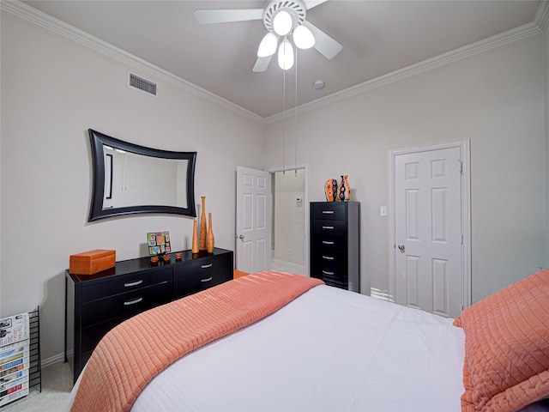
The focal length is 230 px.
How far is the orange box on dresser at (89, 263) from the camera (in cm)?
191.7
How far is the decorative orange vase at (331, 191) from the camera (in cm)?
302.5
